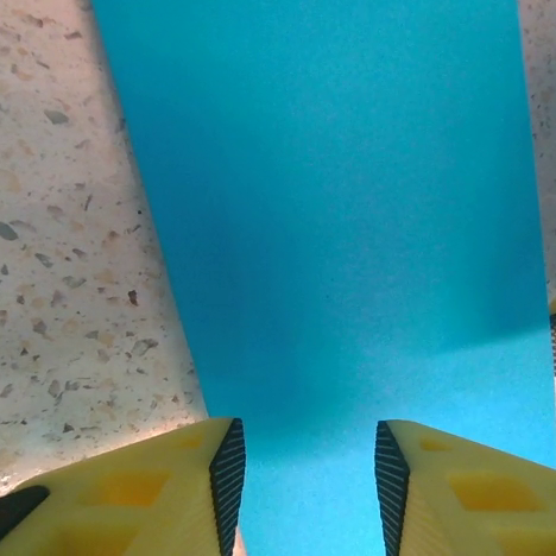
pre-approach TCP alignment for the thin bright blue paper sheet at pixel (332, 134) = right by 0.5 centimetres, up by 4.9 centimetres
the thin bright blue paper sheet at pixel (332, 134) depth along approach from the gripper tips = 5.8 centimetres
